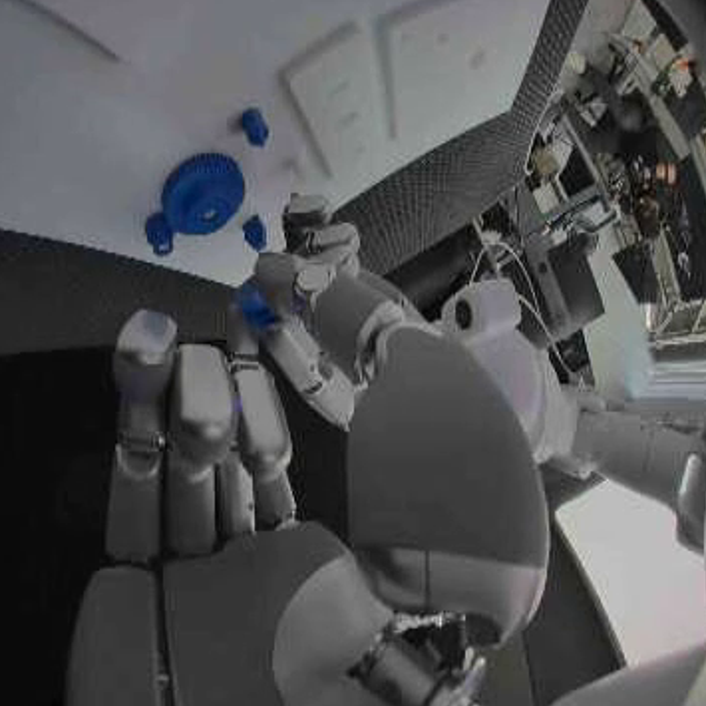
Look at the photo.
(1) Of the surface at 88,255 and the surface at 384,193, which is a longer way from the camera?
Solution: The surface at 384,193, it's more distant.
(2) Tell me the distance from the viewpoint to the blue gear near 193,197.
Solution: About 5.5 in.
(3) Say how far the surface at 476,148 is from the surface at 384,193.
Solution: Around 5.3 in, point to point.
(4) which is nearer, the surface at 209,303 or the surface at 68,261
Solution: That's the surface at 68,261.
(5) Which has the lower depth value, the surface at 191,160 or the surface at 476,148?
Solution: It looks like the surface at 191,160 is nearer.
